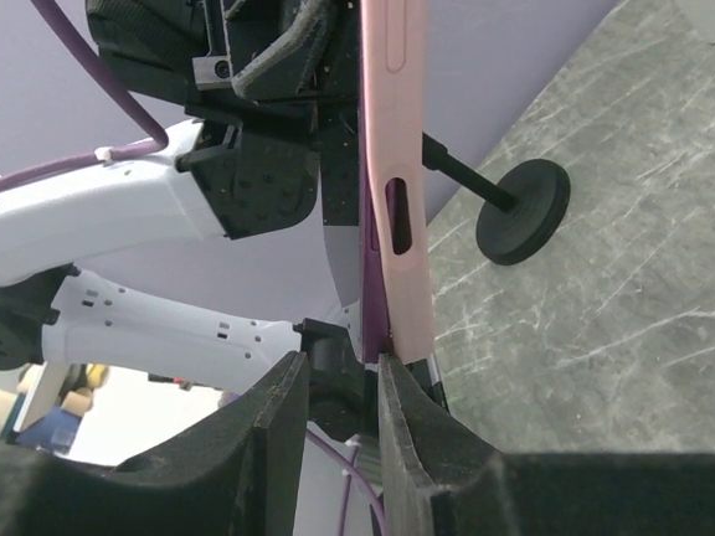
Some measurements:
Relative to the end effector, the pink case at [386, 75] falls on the right.
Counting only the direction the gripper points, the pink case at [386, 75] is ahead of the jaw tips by 0.6 in.
